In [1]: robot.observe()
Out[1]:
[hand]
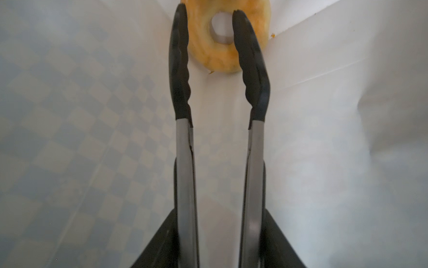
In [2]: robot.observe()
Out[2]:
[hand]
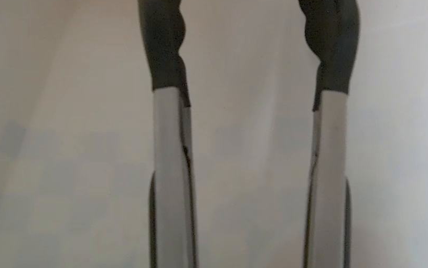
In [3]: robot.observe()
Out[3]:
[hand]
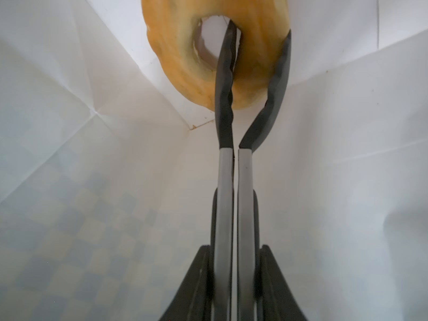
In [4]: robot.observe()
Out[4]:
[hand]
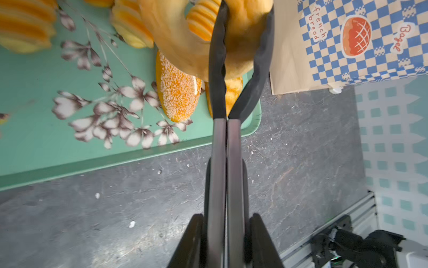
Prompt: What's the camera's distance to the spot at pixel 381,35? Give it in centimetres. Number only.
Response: 22.3

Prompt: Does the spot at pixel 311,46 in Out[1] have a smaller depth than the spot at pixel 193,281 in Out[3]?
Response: no

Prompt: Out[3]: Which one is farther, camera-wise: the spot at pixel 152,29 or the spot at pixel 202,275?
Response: spot at pixel 152,29

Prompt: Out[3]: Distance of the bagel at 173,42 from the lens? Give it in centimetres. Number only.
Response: 12.9

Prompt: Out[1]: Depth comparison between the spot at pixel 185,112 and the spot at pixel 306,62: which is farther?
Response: spot at pixel 306,62

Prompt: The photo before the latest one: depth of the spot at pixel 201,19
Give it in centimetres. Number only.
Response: 11.6

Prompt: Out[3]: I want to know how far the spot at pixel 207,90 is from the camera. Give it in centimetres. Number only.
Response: 15.0

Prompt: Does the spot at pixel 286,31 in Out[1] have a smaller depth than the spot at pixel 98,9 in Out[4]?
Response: yes

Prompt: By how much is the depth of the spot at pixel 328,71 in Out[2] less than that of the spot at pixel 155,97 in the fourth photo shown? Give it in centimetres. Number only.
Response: 19.7

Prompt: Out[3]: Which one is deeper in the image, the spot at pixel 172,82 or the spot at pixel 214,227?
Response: spot at pixel 172,82

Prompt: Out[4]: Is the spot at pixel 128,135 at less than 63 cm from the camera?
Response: yes

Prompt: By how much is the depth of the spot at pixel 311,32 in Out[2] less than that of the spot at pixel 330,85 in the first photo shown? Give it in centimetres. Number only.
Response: 8.1

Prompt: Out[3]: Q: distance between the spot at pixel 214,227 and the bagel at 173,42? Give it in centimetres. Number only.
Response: 12.0

